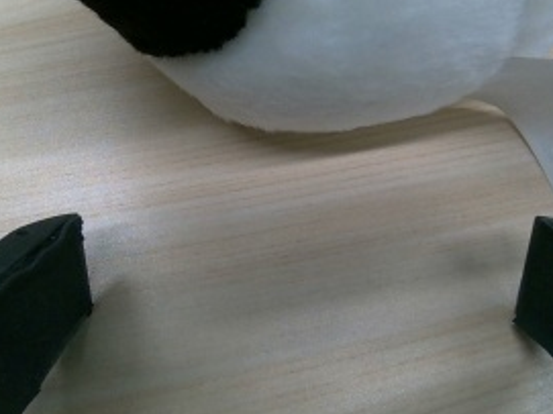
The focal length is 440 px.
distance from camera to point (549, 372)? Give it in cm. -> 9.3 centimetres
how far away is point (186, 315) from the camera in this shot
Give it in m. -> 0.096 metres
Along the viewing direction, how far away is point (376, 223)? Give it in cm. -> 10.7 centimetres
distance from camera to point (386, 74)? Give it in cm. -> 7.8 centimetres
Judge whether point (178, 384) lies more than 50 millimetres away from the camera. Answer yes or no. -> Yes
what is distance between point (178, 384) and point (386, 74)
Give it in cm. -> 7.2 centimetres
